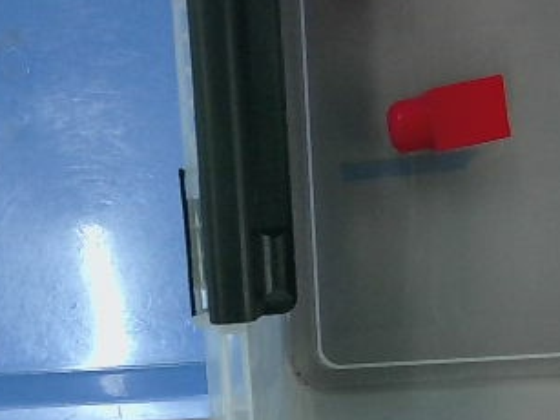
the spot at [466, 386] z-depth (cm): 47.6
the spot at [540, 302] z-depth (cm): 47.3
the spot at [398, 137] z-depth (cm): 43.8
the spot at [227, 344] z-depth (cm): 30.2
